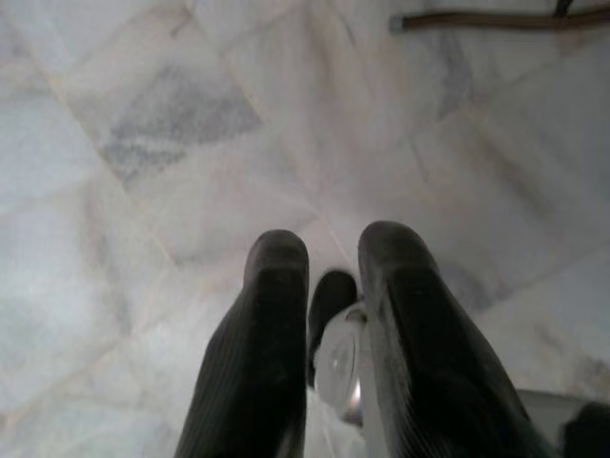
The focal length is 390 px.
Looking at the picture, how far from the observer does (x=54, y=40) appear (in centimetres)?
64.2

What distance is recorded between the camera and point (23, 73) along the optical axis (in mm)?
640

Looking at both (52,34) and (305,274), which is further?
(52,34)

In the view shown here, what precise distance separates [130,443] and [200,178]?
0.45 metres

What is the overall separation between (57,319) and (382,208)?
0.57 m

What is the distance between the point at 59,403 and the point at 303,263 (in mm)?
736

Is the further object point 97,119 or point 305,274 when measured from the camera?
point 97,119

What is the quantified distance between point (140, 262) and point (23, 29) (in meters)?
0.43

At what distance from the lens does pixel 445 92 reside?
67.6cm

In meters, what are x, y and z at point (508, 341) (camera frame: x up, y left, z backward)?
(-0.197, -0.349, -0.672)

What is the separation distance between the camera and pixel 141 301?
2.105ft

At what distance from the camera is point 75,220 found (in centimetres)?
64.0

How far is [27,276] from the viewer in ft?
2.09

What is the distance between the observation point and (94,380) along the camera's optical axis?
2.093 ft

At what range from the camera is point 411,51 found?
2.216ft

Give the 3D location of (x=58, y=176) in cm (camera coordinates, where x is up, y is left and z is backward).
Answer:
(8.4, 41.3, -64.0)

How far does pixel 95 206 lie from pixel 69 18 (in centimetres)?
31.6

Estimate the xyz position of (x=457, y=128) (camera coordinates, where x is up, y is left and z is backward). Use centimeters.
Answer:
(17.3, -26.2, -67.6)

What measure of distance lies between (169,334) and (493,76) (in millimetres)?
714

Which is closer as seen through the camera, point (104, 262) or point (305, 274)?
point (305, 274)

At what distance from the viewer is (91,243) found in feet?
2.10
